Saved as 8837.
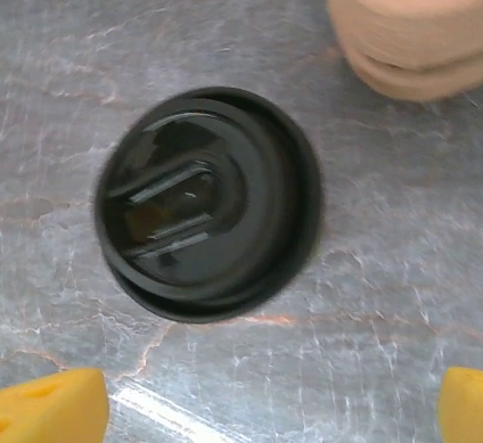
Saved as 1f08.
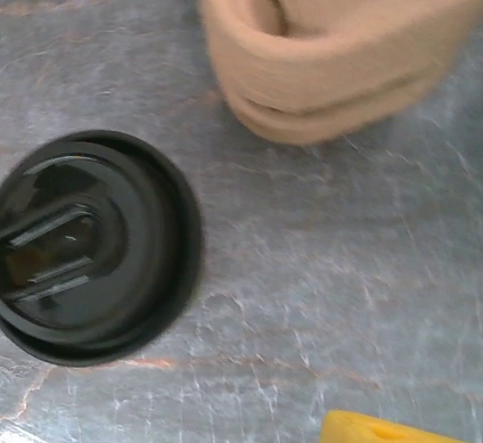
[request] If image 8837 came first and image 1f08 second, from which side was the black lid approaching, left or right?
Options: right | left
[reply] right
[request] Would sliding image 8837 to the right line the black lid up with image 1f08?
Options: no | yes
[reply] no
